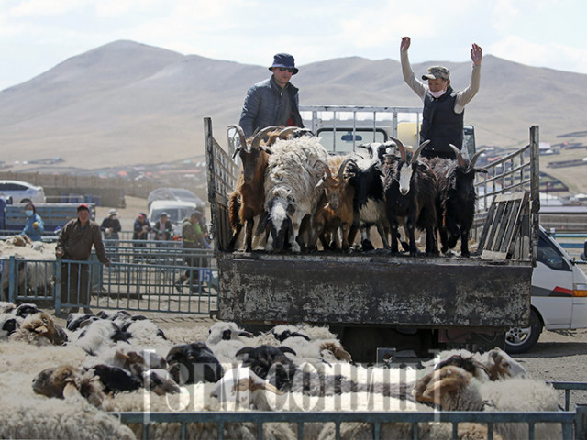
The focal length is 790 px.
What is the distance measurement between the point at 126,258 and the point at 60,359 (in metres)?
14.2

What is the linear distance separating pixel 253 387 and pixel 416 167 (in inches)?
159

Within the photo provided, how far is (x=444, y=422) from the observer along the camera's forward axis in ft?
13.4

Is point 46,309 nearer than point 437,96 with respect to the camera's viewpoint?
No

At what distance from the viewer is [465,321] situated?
670 cm

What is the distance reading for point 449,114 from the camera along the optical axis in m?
9.26

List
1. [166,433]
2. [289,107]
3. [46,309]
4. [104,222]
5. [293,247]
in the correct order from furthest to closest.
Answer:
1. [104,222]
2. [46,309]
3. [289,107]
4. [293,247]
5. [166,433]

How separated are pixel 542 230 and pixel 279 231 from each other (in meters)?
6.50

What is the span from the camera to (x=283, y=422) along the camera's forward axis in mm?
4281

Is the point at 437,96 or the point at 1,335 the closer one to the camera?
the point at 1,335

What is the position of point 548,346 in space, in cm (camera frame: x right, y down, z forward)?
(407, 202, 1256)

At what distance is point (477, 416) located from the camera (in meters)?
4.01

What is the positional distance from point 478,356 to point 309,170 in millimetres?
3371

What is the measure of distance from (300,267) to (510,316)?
1842 millimetres

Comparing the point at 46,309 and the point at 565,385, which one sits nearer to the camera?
the point at 565,385

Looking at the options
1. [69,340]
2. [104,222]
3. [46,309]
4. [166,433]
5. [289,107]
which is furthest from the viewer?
[104,222]

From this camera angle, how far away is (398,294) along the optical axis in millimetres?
6763

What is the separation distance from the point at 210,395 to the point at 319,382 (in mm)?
747

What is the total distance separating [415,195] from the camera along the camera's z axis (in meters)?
8.04

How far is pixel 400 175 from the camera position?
25.7 feet

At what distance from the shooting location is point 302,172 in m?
8.30

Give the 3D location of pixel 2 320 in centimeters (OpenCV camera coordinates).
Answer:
(-255, 88, 687)

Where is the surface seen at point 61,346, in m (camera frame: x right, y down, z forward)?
(-1.81, 0.99, 6.15)
